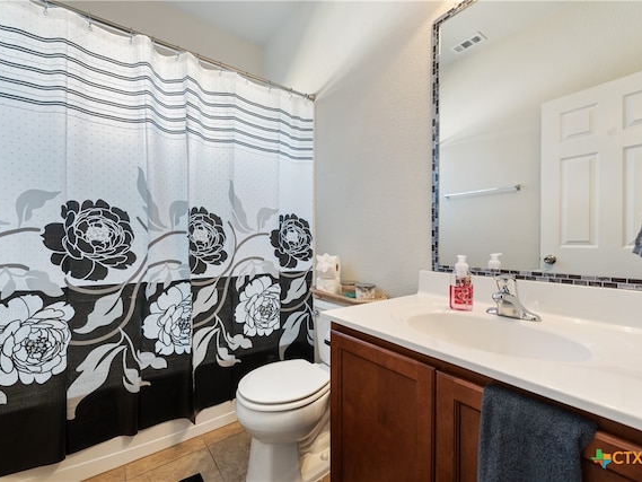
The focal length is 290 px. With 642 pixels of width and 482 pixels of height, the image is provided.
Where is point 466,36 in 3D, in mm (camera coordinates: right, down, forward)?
(569, -797, 1110)

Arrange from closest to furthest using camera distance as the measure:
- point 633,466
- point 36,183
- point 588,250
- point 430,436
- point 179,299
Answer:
point 633,466
point 430,436
point 588,250
point 36,183
point 179,299

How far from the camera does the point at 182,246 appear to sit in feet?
4.84

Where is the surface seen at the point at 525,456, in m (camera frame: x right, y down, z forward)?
(0.35, 0.37, 0.49)

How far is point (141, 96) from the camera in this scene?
4.48 ft

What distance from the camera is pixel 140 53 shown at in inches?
53.6

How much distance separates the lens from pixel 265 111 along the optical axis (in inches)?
68.0

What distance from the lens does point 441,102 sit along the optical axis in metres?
1.18

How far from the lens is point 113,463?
137 cm

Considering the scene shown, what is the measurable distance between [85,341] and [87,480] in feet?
2.10

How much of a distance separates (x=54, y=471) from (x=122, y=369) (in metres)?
0.46

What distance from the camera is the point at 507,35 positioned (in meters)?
1.02

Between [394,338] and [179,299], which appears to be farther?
[179,299]

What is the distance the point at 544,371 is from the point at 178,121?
66.6 inches

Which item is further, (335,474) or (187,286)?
(187,286)

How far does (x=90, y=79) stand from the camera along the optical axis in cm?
127

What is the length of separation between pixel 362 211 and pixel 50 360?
4.97ft

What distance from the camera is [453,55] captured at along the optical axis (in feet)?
3.77

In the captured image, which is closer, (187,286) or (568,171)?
(568,171)

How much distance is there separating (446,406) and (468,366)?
0.12 m

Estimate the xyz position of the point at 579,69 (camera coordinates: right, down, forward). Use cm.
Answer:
(79, -52, 86)

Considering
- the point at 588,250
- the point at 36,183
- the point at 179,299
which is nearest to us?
the point at 588,250

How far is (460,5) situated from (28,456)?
8.10 feet
